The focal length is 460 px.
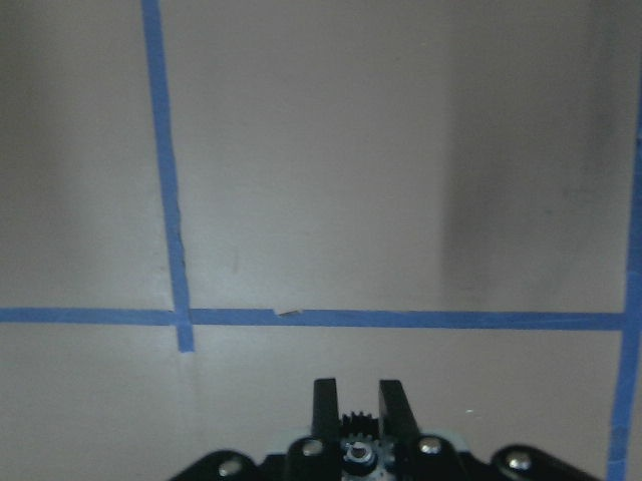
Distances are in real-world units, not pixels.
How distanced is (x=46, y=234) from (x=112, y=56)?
111 millimetres

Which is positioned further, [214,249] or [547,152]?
[214,249]

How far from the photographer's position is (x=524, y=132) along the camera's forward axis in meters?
0.230

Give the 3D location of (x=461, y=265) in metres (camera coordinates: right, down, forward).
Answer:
(0.072, 0.015, 0.248)

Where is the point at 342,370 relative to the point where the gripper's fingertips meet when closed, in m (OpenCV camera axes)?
(-0.002, 0.017, 0.109)

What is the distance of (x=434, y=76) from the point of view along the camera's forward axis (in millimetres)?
229

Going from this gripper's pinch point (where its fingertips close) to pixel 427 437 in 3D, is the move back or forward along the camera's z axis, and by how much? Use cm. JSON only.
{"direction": "back", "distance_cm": 4.3}

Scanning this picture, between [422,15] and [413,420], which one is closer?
[413,420]

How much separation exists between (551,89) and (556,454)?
201mm

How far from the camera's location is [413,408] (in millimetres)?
268

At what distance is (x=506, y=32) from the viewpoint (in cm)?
22.1

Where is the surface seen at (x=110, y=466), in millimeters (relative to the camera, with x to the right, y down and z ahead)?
(-142, 150, 302)

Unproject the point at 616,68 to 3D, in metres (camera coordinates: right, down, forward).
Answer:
(0.137, -0.080, 0.219)

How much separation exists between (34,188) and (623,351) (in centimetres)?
34.1

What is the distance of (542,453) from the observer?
0.350ft

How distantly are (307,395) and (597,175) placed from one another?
0.197 meters

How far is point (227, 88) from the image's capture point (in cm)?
24.2

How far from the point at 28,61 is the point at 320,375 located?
239 millimetres

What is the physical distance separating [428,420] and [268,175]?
16.8 centimetres

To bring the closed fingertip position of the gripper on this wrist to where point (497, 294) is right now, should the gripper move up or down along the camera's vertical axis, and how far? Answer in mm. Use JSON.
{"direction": "up", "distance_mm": 30}

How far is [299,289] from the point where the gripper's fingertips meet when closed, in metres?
0.109

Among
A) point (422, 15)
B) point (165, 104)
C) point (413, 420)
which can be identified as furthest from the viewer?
point (165, 104)

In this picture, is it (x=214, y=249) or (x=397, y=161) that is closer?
(x=397, y=161)

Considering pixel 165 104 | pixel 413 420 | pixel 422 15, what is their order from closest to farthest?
1. pixel 413 420
2. pixel 422 15
3. pixel 165 104

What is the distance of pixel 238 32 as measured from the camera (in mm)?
235

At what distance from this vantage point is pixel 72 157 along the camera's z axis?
0.854 ft

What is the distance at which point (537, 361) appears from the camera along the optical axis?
0.254 meters
